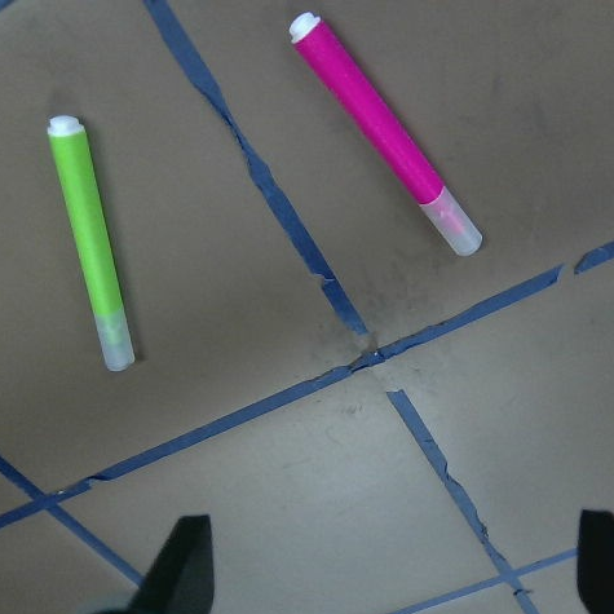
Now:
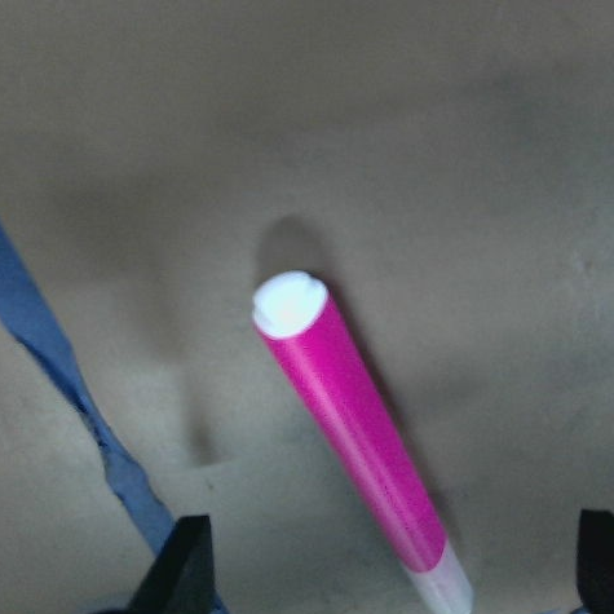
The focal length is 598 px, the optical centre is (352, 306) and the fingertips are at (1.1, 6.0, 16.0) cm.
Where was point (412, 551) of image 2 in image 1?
[418, 185]
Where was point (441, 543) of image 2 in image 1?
[440, 186]
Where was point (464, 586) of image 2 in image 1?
[467, 223]
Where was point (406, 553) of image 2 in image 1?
[416, 189]
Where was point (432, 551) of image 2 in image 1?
[434, 189]
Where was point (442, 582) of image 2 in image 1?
[447, 213]
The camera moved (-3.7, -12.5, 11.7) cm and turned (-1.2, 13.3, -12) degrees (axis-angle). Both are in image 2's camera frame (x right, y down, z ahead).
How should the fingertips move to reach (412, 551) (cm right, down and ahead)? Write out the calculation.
In image 1: (418, 185)
Lens distortion: small
Without the rotation = (418, 185) rotated by (1.2, -13.3, 12) degrees = (305, 174)
Parallax in y = 174 - 551 = -377 px
Pixels from centre = 174 - 306 = -132 px
Depth = (focal length * move down - pixels from centre * move ahead) / parallax = (598 * (-12.5) - (-132) * 11.7) / (-377) = (-7475 - (-1544.4)) / (-377) = -5930.6 / (-377) = 15.7 cm
Right of the camera = (x - centre x) * depth / focal length = (412 - 352) * 15.7 / 598 = 1.6 cm
Down from the camera = (y - centre y) * depth / focal length = (551 - 306) * 15.7 / 598 = 6.4 cm
Offset = (right, down, depth) - fingertips = (1.6, 6.4, 15.7) - (1.1, 6.0, 16.0) = (0.5, 0.4, -0.3) cm
Between the fingers? yes
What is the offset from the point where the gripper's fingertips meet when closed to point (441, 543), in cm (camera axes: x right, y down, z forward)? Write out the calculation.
In image 1: (440, 186)
Lens distortion: small
Without the rotation = (440, 186) rotated by (1.2, -13.3, 12) degrees = (326, 181)
Parallax in y = 181 - 543 = -362 px
Pixels from centre = 181 - 306 = -125 px
Depth = (focal length * move down - pixels from centre * move ahead) / parallax = (598 * (-12.5) - (-125) * 11.7) / (-362) = (-7475 - (-1462.5)) / (-362) = -6012.5 / (-362) = 16.6 cm
Right of the camera = (x - centre x) * depth / focal length = (441 - 352) * 16.6 / 598 = 2.5 cm
Down from the camera = (y - centre y) * depth / focal length = (543 - 306) * 16.6 / 598 = 6.6 cm
Offset = (right, down, depth) - fingertips = (2.5, 6.6, 16.6) - (1.1, 6.0, 16.0) = (1.4, 0.6, 0.6) cm
Between the fingers? maybe
